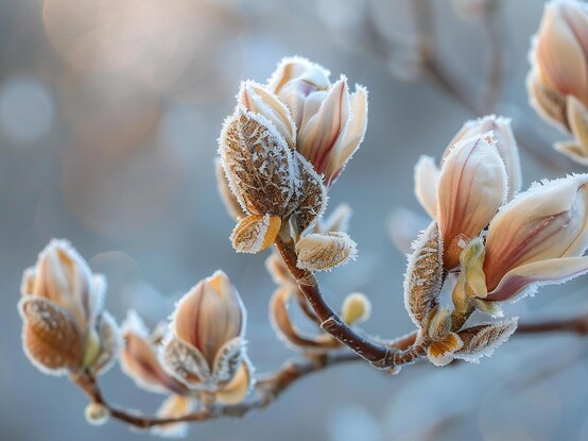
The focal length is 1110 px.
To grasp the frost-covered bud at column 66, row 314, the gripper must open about 2.2cm.
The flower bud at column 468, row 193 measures 1.5cm across.
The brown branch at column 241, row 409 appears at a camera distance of 31.2cm.
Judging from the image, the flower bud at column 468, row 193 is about 3.0cm long.
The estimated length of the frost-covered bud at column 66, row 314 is 3.6cm.
